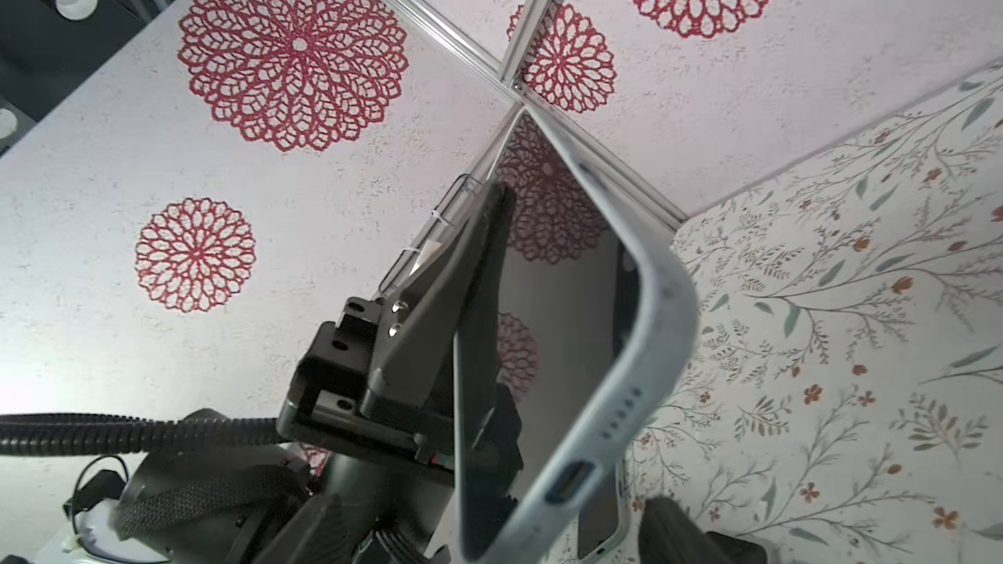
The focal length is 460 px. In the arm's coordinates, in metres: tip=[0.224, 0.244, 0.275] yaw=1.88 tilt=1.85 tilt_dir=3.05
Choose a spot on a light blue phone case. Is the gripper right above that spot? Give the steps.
Light blue phone case: at (644, 351)
Going straight down, the gripper lands at: (488, 523)
Gap right in the picture ≈ 0.044 m
Gap up in the picture ≈ -0.028 m (measured in the arm's xy plane; from this camera angle, the point appears above the landing spot)
Picture right, in the arm's axes = (cos(yaw), sin(yaw)) = (cos(1.88), sin(1.88)) = (-0.304, 0.953)
Picture up, in the arm's axes = (-sin(yaw), cos(yaw)) = (-0.953, -0.304)
Move = gap right × picture right + gap up × picture up = 0.044 × (-0.304, 0.953) + (-0.028) × (-0.953, -0.304) = (0.013, 0.050) m
Target = tip + move = (0.224, 0.244) + (0.013, 0.050) = (0.237, 0.294) m
Length of the move = √(0.013² + 0.050²) = 0.052 m
Lined up (within 0.02 m)? 0.052 ≥ 0.02, so no
